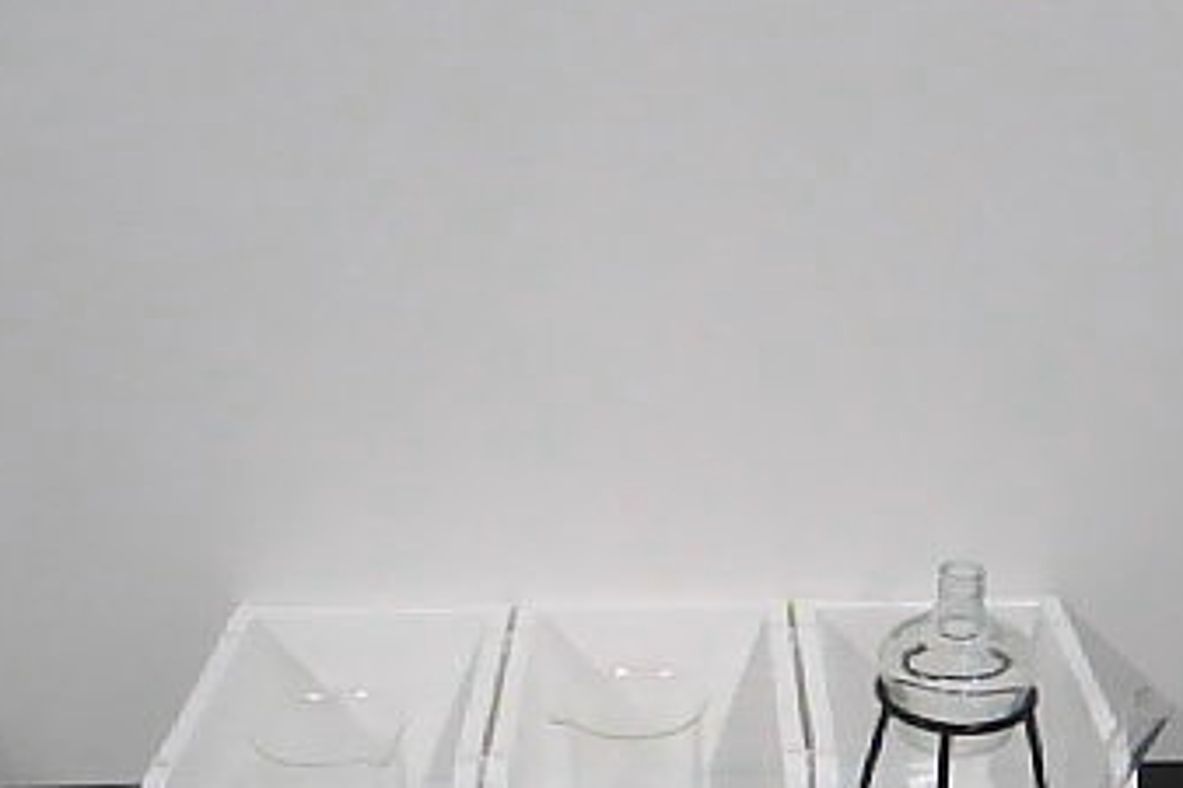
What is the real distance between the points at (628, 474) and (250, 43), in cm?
29.1
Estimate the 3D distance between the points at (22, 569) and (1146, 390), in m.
0.634
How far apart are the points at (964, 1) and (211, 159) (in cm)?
38.9
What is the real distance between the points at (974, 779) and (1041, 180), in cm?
33.7
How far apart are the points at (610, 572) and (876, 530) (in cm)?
15.3
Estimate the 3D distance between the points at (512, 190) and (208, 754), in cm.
32.5
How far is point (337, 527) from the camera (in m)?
0.959
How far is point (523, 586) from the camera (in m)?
0.982
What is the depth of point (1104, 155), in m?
0.894
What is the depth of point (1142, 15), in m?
0.869
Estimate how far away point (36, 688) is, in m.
1.001
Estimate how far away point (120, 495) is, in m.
0.950
